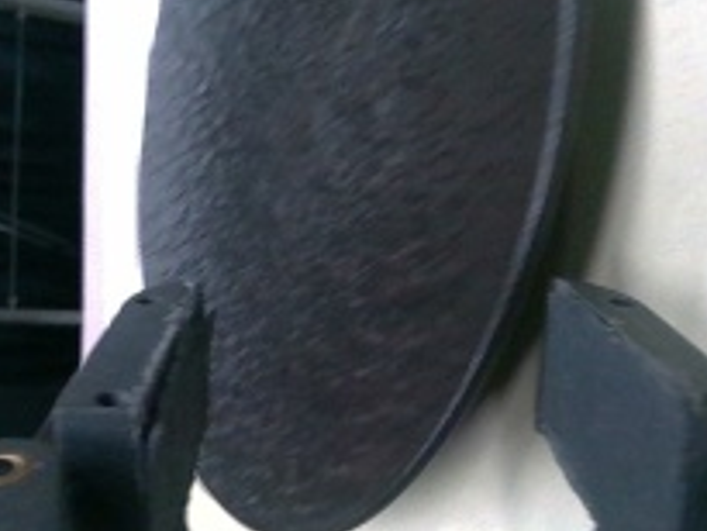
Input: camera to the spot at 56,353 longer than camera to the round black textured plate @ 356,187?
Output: Yep.
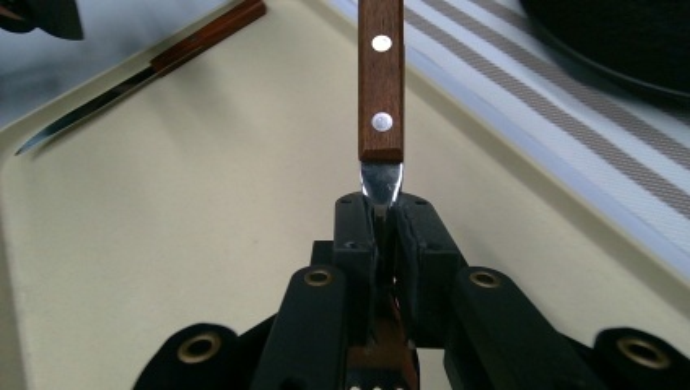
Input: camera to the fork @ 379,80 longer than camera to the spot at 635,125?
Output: Nope.
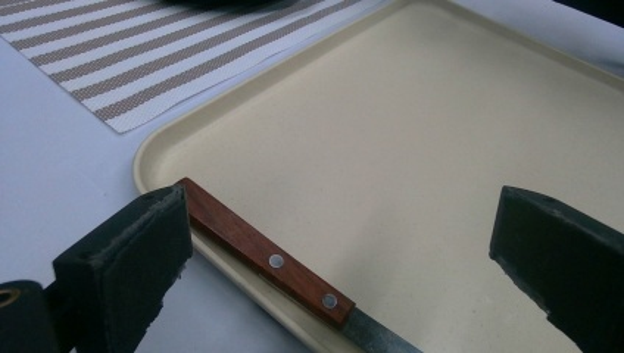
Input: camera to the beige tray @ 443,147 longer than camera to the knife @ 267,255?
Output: Yep.
